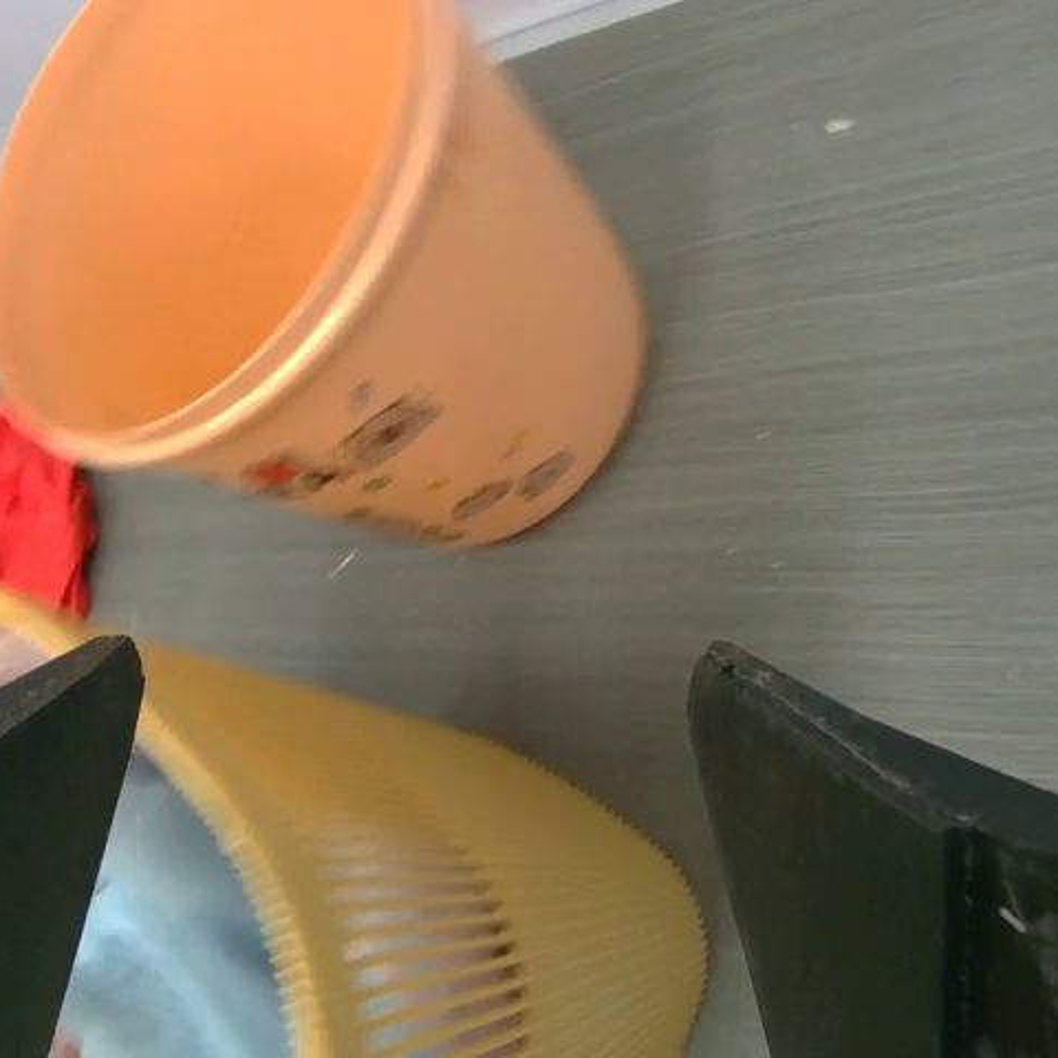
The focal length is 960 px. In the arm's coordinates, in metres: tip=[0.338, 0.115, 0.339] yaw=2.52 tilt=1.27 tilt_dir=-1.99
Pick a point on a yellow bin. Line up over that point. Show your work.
Yellow bin: at (479, 915)
Where the gripper would land: (826, 792)
Offset right in the picture: about -0.053 m
Offset up in the picture: about -0.044 m
Picture right, in the arm's axes = (cos(yaw), sin(yaw)) = (cos(2.52), sin(2.52)) = (-0.813, 0.582)
Picture up, in the arm's axes = (-sin(yaw), cos(yaw)) = (-0.582, -0.813)
Move = offset right * picture right + offset up * picture up = -0.053 * (-0.813, 0.582) + (-0.044) * (-0.582, -0.813) = (0.069, 0.005) m
Goal = tip + move = (0.338, 0.115) + (0.069, 0.005) = (0.407, 0.120) m
Distance to move = sqrt(0.069^2 + 0.005^2) = 0.069 m
Lined up to begin with (within 0.02 m)? 0.069 >= 0.02, so no
